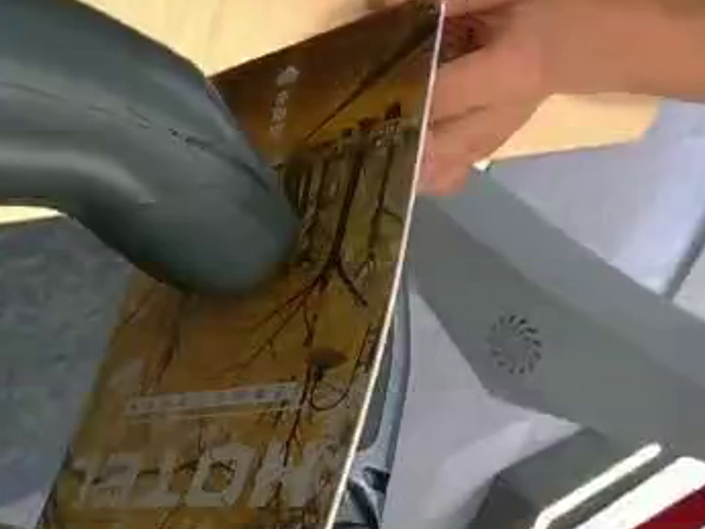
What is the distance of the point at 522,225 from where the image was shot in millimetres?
1425

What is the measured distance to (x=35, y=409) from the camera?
144.2 centimetres

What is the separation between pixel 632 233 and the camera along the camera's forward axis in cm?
287.7

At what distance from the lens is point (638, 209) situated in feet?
9.177

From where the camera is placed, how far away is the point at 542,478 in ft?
10.967

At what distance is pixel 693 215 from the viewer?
126.25 inches

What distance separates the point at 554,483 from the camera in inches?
131.11

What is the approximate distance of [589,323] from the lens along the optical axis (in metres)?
1.252

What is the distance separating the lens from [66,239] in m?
1.297
